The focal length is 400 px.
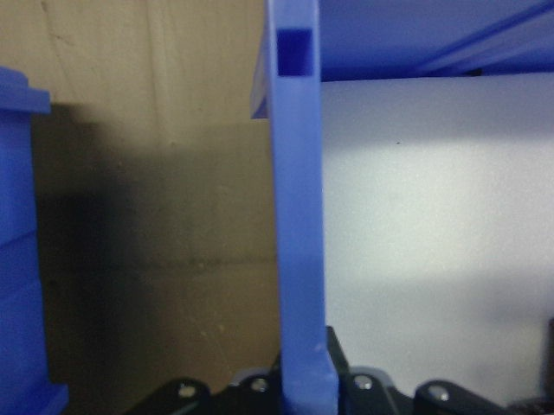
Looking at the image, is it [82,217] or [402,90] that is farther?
[82,217]

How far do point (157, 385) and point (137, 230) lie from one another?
12.0 cm

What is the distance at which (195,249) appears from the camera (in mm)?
286

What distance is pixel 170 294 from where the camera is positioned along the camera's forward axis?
0.952 ft

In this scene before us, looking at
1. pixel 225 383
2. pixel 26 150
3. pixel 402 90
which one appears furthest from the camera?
pixel 225 383

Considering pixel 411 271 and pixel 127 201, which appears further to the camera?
pixel 127 201

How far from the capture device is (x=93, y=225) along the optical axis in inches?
11.05

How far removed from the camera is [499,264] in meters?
0.233

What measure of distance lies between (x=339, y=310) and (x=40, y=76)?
24.6 centimetres

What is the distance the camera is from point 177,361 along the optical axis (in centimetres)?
29.8

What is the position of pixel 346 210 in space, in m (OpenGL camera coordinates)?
(0.037, -0.002, -0.225)

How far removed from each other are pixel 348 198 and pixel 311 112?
0.143 metres

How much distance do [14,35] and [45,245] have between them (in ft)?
0.465

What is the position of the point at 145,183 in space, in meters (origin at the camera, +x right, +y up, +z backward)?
(-0.093, 0.016, -0.278)

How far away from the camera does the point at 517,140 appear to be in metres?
0.222

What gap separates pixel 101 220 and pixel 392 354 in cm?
21.2

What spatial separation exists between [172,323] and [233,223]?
3.45 inches

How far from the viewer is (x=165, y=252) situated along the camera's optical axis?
285mm

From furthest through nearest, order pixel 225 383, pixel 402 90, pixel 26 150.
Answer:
1. pixel 225 383
2. pixel 26 150
3. pixel 402 90

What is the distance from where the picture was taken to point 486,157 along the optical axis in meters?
0.223

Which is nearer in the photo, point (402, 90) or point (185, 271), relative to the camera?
point (402, 90)

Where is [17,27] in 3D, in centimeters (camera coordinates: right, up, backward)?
(-17.2, 11.8, -26.0)

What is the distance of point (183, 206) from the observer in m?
0.281
